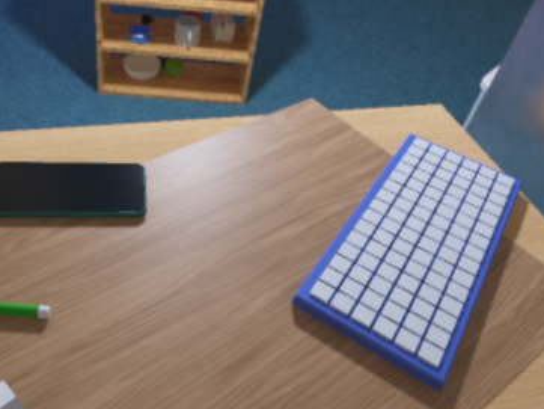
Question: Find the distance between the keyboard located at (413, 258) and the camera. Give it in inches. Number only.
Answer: 21.0

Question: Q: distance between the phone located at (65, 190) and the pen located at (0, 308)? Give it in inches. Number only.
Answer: 5.6

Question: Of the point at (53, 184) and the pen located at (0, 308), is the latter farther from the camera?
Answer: Nope

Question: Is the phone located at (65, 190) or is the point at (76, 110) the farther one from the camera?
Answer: point at (76, 110)

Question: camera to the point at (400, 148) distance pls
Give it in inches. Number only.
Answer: 26.1

